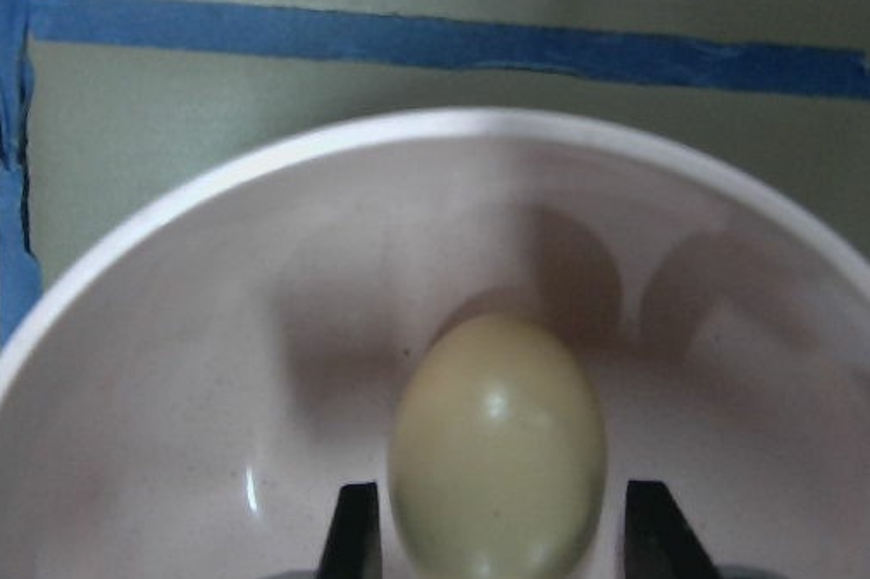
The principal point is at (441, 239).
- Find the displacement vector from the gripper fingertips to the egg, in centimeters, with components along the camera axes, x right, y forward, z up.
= (-0.2, -1.9, 2.1)
